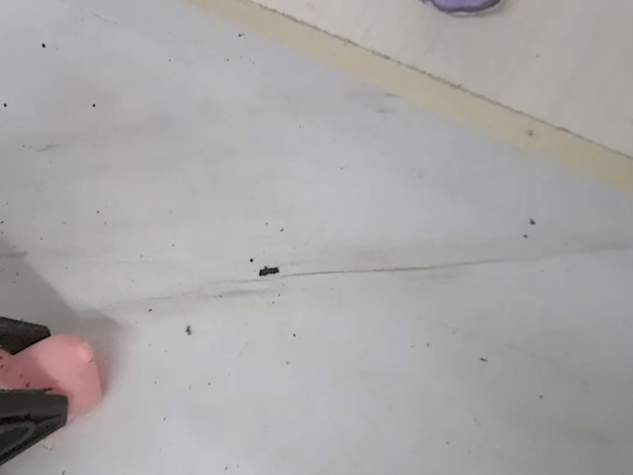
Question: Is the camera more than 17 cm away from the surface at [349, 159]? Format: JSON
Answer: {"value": true}

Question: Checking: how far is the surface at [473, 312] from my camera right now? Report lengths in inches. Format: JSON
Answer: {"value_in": 8.5}

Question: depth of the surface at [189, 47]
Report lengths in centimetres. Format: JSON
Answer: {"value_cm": 27.3}

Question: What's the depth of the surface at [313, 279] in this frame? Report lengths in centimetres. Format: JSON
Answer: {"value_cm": 22.7}

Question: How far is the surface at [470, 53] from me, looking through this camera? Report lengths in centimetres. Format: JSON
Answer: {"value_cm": 17.6}

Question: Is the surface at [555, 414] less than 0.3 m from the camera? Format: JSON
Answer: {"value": true}

